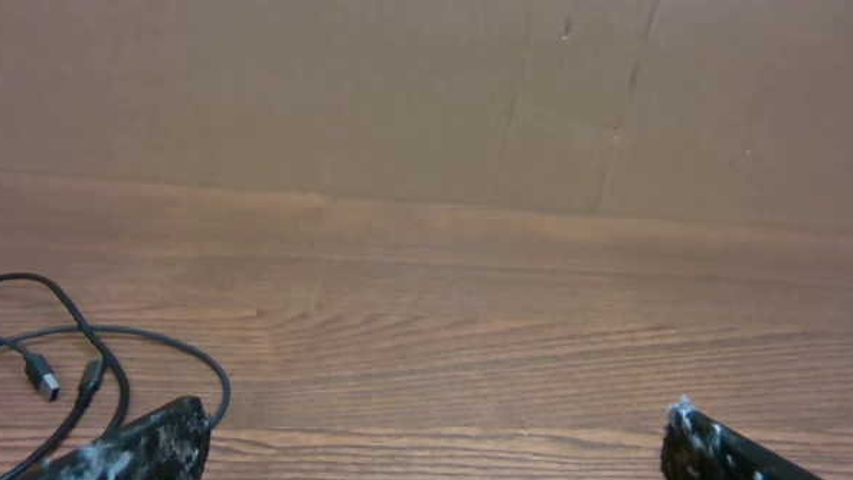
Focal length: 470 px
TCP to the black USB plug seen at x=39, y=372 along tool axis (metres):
0.156
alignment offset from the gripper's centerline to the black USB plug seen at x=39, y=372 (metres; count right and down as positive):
[-0.250, 0.117]
